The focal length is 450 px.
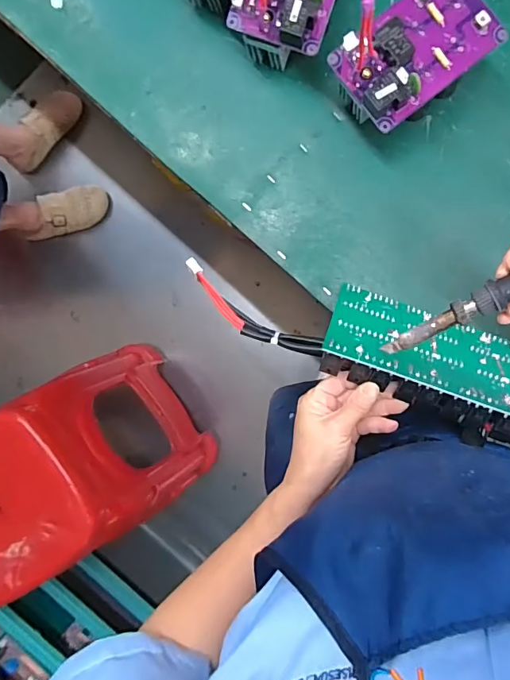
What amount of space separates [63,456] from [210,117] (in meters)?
0.59

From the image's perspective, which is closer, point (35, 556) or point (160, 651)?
point (160, 651)

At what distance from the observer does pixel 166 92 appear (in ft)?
1.53

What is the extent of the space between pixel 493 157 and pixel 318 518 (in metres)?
0.38

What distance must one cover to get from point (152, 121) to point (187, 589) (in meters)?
0.42

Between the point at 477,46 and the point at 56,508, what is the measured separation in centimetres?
85.0

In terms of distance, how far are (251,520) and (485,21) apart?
45.0 cm

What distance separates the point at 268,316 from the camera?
1.19 metres

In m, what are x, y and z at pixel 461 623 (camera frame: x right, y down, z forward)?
(0.086, 0.115, 0.177)

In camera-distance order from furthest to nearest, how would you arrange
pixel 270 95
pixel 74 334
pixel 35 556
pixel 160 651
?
1. pixel 74 334
2. pixel 35 556
3. pixel 270 95
4. pixel 160 651

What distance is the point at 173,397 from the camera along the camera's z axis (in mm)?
1142

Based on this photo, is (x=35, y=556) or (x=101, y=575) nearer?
(x=35, y=556)

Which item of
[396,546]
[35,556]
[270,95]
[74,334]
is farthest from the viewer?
[74,334]

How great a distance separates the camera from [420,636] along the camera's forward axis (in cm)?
18.1

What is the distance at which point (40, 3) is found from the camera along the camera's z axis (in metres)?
0.48

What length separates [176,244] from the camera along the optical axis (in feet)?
4.00

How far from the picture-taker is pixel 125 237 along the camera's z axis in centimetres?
123.4

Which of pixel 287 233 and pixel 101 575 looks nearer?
pixel 287 233

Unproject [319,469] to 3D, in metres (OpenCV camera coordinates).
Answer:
(0.051, 0.094, 0.333)

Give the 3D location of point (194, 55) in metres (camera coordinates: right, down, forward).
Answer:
(-0.056, -0.291, 0.462)

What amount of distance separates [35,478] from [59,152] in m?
0.86

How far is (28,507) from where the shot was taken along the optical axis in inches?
32.14

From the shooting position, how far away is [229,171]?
0.45m
